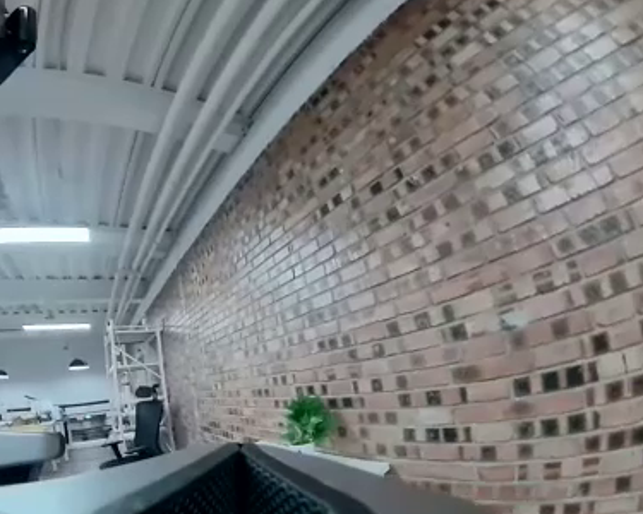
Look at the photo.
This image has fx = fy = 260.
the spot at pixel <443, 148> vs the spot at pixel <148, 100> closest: the spot at pixel <443, 148>
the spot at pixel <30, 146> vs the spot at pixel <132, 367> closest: the spot at pixel <30, 146>
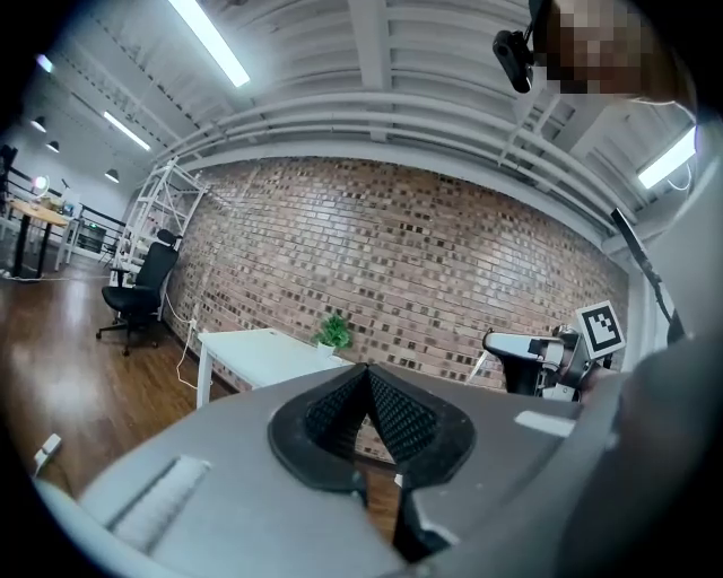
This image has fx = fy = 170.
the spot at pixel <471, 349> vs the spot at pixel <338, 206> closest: the spot at pixel <471, 349>
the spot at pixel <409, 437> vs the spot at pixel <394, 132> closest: the spot at pixel <409, 437>
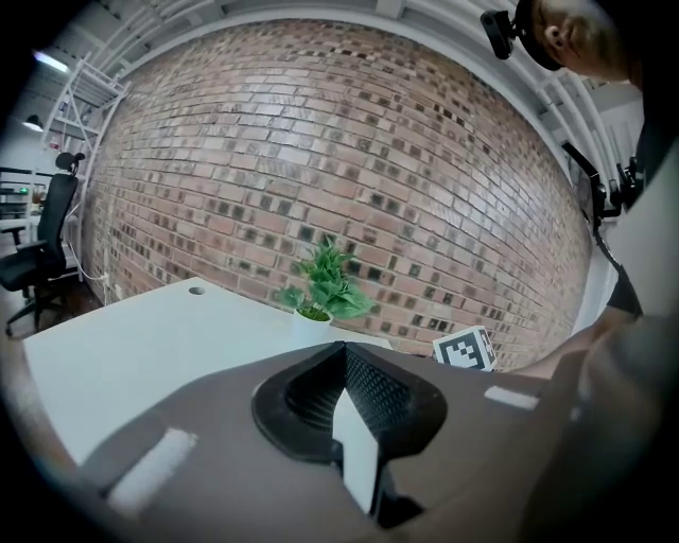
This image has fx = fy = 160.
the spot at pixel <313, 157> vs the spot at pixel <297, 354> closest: the spot at pixel <297, 354>
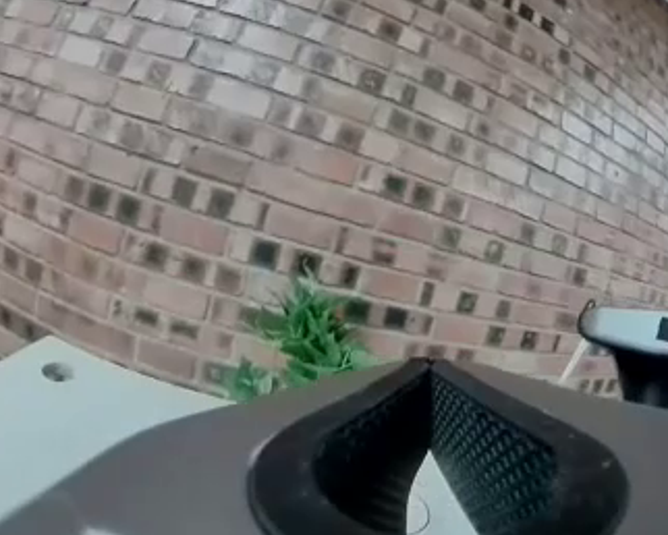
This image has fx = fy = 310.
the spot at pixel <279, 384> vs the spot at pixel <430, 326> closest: the spot at pixel <279, 384>
